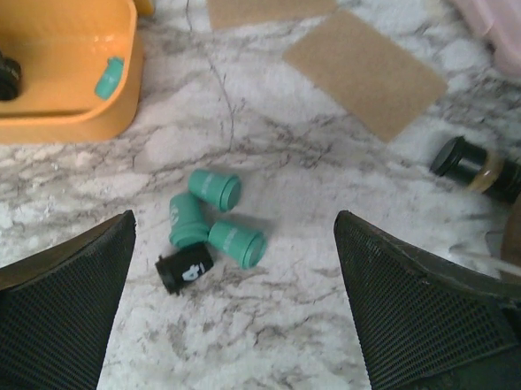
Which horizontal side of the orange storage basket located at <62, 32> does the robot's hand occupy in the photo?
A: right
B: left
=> A: right
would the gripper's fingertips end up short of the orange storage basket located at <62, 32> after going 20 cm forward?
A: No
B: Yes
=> B: Yes
